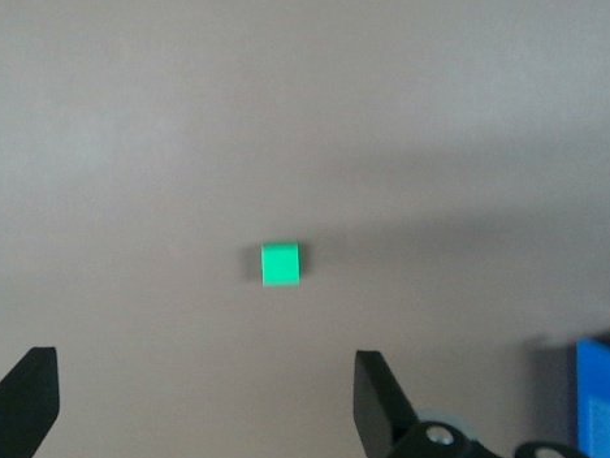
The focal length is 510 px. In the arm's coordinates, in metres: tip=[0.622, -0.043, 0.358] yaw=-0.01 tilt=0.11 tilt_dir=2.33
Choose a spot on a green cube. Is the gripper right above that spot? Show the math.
Green cube: pixel (281, 260)
Going straight down, the gripper lands at: (255, 250)
Offset right in the picture ~ 0.025 m
Offset up in the picture ~ -0.008 m
Picture right, in the arm's axes = (cos(yaw), sin(yaw)) = (cos(-0.01), sin(-0.01)) = (1.000, -0.010)
Picture up, in the arm's axes = (-sin(yaw), cos(yaw)) = (0.010, 1.000)
Move = offset right * picture right + offset up * picture up = 0.025 * (1.000, -0.010) + (-0.008) * (0.010, 1.000) = (0.025, -0.008) m
New position = tip + move = (0.622, -0.043) + (0.025, -0.008) = (0.647, -0.051) m
Distance to move = sqrt(0.025**2 + (-0.008)**2) = 0.026 m
Lined up (within 0.02 m)? 0.026 >= 0.02, so no
